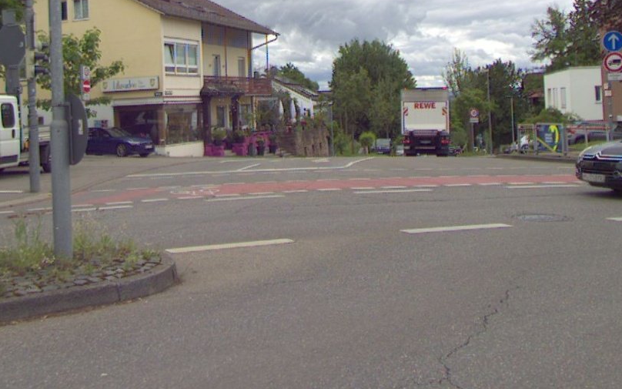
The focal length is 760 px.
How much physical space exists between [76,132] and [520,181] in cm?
1079

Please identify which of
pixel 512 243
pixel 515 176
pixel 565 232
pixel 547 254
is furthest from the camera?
pixel 515 176

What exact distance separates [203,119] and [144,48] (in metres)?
5.84

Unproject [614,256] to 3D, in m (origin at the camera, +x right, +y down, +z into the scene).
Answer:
(2.83, 0.53, 7.86)

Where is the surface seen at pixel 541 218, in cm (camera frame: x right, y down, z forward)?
(290, 25, 1039)

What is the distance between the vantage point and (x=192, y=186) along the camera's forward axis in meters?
14.6

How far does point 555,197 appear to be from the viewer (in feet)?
41.5

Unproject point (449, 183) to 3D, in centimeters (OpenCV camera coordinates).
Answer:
(253, -24, 1492)

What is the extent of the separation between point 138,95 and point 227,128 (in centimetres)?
832

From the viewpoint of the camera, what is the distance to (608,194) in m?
13.2

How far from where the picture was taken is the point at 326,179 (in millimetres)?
15772

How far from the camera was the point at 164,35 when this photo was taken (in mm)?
38200

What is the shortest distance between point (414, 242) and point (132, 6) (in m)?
32.5

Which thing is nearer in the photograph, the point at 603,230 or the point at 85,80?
the point at 603,230

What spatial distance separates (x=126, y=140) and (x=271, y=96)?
87.3 feet

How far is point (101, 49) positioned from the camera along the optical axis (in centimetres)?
3854

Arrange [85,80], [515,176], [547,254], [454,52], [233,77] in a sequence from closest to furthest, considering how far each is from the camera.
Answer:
1. [547,254]
2. [515,176]
3. [85,80]
4. [233,77]
5. [454,52]

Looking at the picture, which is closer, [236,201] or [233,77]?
[236,201]

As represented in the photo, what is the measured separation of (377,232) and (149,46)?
30.9 m

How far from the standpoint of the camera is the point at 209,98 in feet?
152

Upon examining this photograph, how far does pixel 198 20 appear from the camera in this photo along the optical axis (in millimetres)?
44759

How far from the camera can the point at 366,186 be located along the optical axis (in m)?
14.5

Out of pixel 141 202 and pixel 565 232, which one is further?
pixel 141 202
